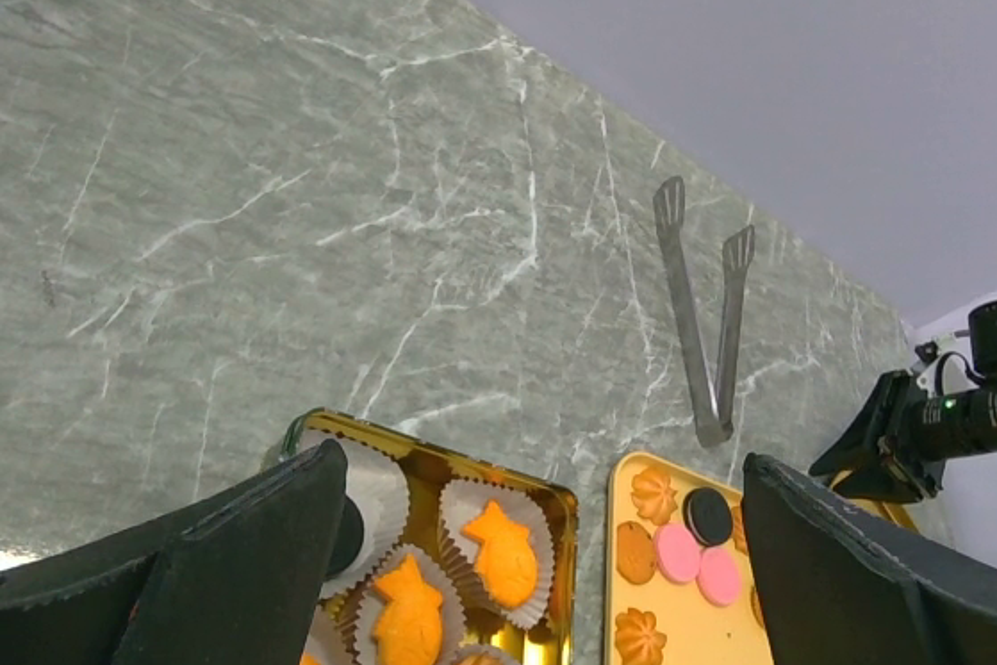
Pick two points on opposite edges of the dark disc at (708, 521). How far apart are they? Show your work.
Real span ~ 4.6 cm
Opposite edges: (708, 489), (708, 546)
Apparent span = 546 - 489 = 57 px
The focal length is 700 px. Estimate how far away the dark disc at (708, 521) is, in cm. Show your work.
Distance from the camera = focal length * real span / apparent span = 700 * 4.6 / 57 = 56.5 cm
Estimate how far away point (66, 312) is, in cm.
33.4
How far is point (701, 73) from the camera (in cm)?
70.7
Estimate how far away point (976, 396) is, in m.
0.580
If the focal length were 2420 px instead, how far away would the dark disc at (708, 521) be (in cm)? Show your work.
Distance from the camera = focal length * real span / apparent span = 2420 * 4.6 / 57 = 195.3 cm
